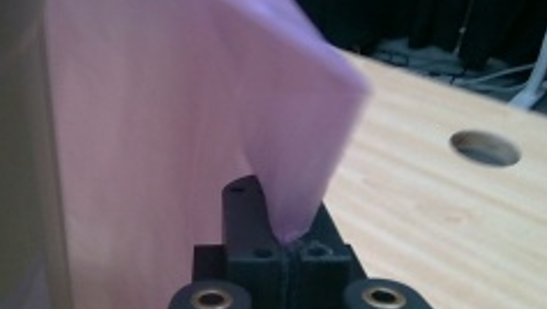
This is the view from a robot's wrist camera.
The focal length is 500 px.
Tell me: pixel (527, 114) or pixel (333, 270), which is nearer the camera?
Answer:
Pixel (333, 270).
Tell me: pixel (471, 111) or pixel (319, 21), which is nearer the camera?
Answer:
Pixel (471, 111).
Tell me: pixel (428, 270) or pixel (518, 192), which is nearer the camera?
Answer:
Pixel (428, 270).
How far is pixel (395, 44) from where the picture was taken?
Answer:
220.9 cm.
If you stretched a string from pixel (527, 114) straight to pixel (428, 270), how long would it be?
Answer:
22.8 cm.
